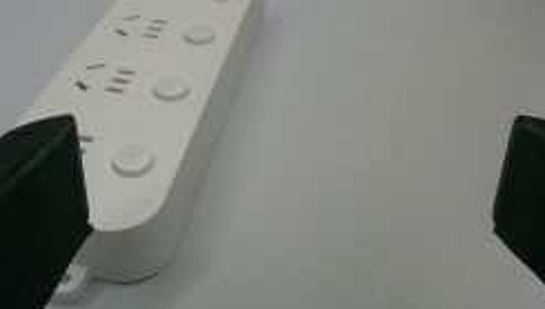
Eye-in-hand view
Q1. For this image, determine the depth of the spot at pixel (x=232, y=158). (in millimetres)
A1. Estimated at 221 millimetres.

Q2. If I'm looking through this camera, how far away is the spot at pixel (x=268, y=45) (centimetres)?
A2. 28.7 centimetres, roughly.

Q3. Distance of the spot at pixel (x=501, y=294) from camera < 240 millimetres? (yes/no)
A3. Yes

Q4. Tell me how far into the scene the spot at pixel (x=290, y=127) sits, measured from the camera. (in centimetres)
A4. Roughly 23.8 centimetres from the viewpoint.

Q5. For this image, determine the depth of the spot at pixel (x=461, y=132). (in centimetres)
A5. Its depth is about 23.9 centimetres.

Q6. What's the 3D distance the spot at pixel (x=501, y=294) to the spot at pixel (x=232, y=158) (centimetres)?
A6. Around 12.1 centimetres.

